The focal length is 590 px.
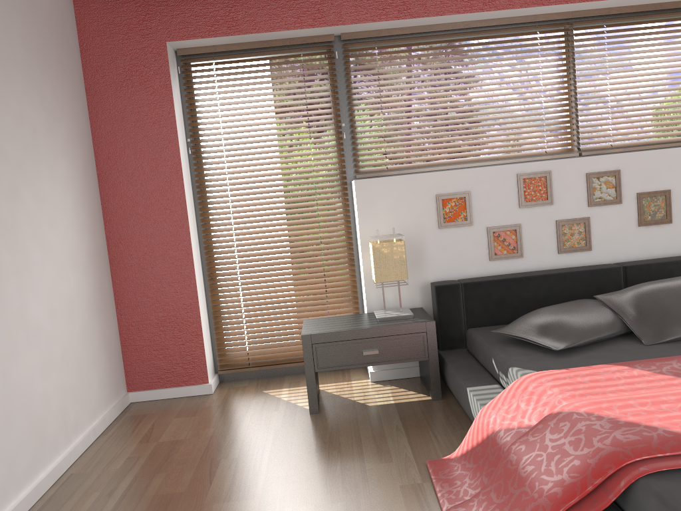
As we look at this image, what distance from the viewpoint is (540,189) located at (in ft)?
11.3

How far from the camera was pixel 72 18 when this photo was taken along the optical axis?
3351 mm

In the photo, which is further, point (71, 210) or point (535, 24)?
point (535, 24)

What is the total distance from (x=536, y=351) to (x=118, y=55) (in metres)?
2.80

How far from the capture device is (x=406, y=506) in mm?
2084

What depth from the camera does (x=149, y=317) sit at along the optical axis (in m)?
3.56

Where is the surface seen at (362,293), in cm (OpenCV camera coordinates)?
(14, 24, 380)

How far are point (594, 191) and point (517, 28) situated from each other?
1.12 metres

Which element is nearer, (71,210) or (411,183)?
(71,210)

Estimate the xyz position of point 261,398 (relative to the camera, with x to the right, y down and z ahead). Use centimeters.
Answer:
(-46, 83, 341)

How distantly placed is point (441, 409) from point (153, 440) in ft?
4.75

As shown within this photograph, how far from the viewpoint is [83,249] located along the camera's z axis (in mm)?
3171

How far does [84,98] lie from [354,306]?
202cm

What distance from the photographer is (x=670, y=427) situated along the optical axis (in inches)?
65.9

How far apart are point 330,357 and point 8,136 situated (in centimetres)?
180

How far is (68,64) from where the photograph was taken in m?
3.23

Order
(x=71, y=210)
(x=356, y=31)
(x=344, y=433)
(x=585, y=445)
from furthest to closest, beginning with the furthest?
1. (x=356, y=31)
2. (x=71, y=210)
3. (x=344, y=433)
4. (x=585, y=445)

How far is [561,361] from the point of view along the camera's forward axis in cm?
255

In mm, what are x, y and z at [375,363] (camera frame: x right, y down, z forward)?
(182, 563, 3073)

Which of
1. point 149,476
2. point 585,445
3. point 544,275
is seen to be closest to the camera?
point 585,445

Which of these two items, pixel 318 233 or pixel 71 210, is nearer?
pixel 71 210

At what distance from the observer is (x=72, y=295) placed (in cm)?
298

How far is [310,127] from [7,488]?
2.49m
